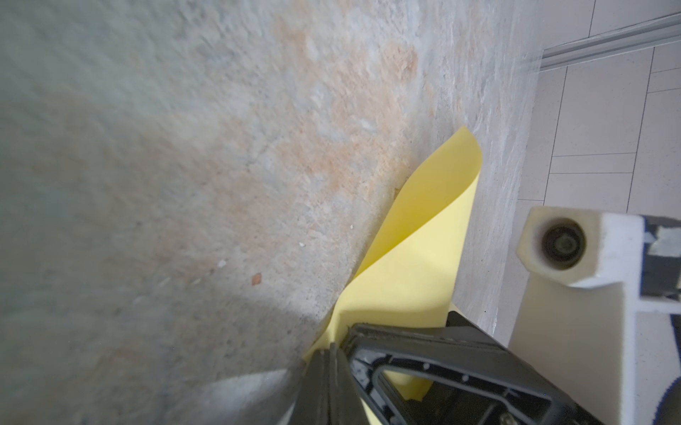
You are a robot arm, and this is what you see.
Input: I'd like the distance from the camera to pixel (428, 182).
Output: approximately 0.12 metres
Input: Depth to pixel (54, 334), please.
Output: approximately 0.04 metres
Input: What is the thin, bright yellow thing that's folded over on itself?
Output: It looks like a sheet of yellow paper or a similar thin material.
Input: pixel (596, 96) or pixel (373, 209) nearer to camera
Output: pixel (373, 209)
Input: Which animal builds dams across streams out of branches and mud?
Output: The beaver
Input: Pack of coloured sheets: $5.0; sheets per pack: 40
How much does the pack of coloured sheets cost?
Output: $5.0
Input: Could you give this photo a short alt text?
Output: Gripper at a folded yellow sheet on a mottled surface
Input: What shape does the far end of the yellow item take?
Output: A curled, pointed tip
